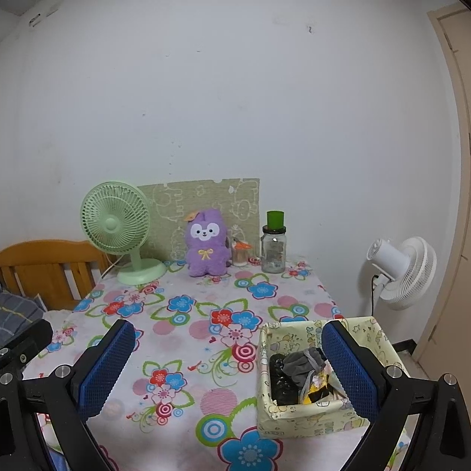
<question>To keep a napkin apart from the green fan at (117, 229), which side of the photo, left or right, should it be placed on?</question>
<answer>right</answer>
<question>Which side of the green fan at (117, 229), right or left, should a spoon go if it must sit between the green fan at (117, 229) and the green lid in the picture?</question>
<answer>right</answer>
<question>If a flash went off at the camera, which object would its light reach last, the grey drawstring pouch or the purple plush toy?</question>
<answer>the purple plush toy</answer>
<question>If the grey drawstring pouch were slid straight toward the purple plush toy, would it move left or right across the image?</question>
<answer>left</answer>
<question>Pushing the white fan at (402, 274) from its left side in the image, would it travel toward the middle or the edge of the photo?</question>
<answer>the edge</answer>
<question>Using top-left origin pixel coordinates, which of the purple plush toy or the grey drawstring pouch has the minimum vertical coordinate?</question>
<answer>the purple plush toy</answer>
